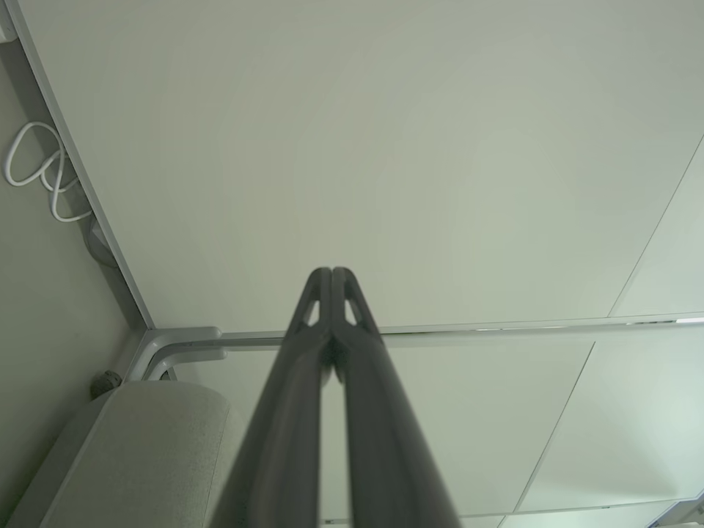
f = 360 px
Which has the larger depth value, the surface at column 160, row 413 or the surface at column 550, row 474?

surface at column 550, row 474

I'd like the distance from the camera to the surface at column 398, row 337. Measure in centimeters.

92.2

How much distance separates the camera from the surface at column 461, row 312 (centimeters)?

89.1

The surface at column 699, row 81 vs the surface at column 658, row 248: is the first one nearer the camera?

yep

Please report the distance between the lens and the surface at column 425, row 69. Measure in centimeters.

57.4

